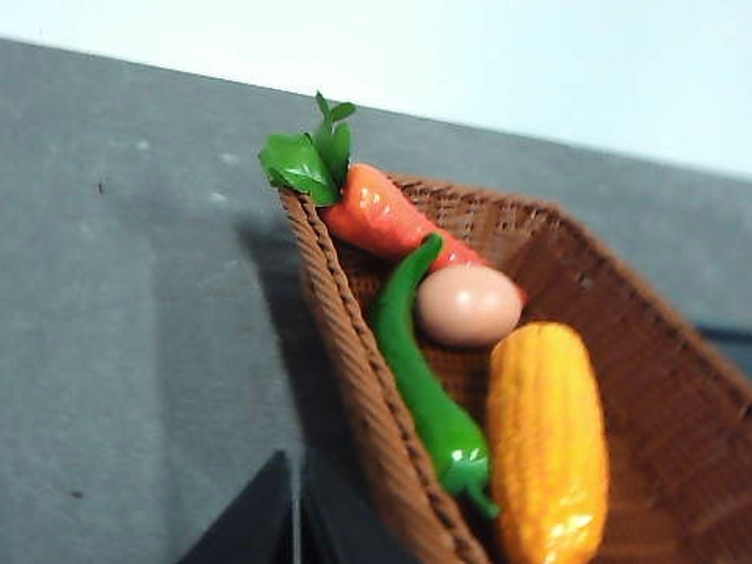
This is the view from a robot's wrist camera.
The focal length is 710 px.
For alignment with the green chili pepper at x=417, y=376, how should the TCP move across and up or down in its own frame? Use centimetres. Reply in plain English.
To center the green chili pepper at x=417, y=376 on the tool axis, the gripper moves 5.0 centimetres to the right and 6.5 centimetres down.
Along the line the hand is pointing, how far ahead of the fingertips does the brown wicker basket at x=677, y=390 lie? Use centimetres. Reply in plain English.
For the fingertips to be even with the brown wicker basket at x=677, y=390, the arm must advance 20.1 centimetres.
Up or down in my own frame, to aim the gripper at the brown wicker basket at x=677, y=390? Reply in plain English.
For pointing at the brown wicker basket at x=677, y=390, the required vertical shift in the gripper's own frame is down.
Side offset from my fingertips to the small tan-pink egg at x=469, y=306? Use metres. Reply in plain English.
Relative to the jaws, the side-to-side position of the small tan-pink egg at x=469, y=306 is 0.088 metres to the right.
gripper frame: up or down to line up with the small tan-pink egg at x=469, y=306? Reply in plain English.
To aim directly at the small tan-pink egg at x=469, y=306, the end effector must shift, in its own frame, down.
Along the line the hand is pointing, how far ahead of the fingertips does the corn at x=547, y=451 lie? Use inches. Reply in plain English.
Measured along the approach axis, the fingertips are short of the corn at x=547, y=451 by 4.9 inches.
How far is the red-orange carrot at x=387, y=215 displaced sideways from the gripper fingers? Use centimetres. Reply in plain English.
Relative to the jaws, the side-to-side position of the red-orange carrot at x=387, y=215 is 4.8 centimetres to the right.
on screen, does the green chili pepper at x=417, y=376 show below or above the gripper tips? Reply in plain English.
In the photo, the green chili pepper at x=417, y=376 is above the gripper tips.
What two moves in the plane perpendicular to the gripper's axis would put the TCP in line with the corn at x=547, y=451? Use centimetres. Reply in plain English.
In gripper coordinates, pointing the fingers straight at the corn at x=547, y=451 calls for a shift of 9.3 centimetres to the right and 7.7 centimetres down.
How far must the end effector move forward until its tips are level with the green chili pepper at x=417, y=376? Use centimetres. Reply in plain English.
Along the gripper's pointing direction, the green chili pepper at x=417, y=376 lies ahead of the fingertips by 16.4 centimetres.
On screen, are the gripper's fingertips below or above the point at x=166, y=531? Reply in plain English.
In the image, the gripper's fingertips are above the point at x=166, y=531.
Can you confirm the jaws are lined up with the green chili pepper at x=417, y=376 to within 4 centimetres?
No.
